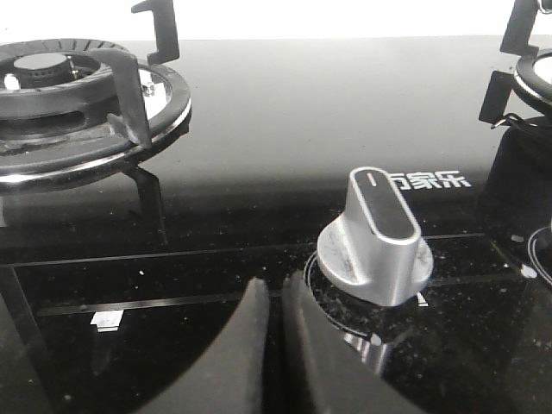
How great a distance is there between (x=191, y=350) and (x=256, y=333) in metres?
0.076

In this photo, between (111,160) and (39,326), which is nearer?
(39,326)

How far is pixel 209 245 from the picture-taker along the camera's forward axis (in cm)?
19.5

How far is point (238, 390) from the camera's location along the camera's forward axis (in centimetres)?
6.5

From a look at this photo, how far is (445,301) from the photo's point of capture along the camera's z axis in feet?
0.554

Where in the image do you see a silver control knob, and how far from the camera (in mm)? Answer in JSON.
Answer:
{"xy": [377, 239], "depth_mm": 139}

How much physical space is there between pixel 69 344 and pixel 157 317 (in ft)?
0.100

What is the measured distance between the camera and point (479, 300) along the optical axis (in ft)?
0.558

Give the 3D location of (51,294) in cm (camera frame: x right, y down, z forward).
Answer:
(-8.9, 4.2, 17.1)

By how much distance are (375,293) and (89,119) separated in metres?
0.208

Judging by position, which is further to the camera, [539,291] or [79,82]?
[79,82]

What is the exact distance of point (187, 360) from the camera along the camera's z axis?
14.6 centimetres

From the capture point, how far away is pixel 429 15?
58.2 cm

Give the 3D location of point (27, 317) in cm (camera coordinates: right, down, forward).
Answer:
(-9.3, 4.8, 16.1)

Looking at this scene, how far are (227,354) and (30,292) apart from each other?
0.429ft

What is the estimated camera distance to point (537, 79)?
336 millimetres

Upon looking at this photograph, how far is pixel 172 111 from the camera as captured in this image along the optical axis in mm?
291
